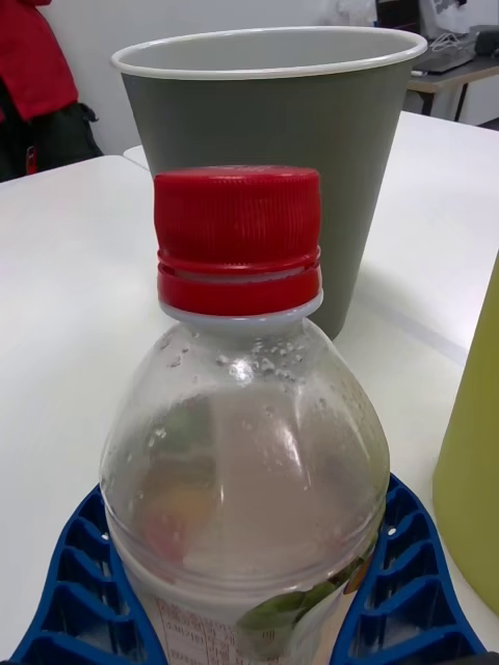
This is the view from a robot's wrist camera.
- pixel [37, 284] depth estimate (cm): 48.4
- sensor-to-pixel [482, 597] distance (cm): 22.3
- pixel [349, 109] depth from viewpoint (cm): 22.1
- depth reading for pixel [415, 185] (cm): 62.8
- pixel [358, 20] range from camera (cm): 185.6
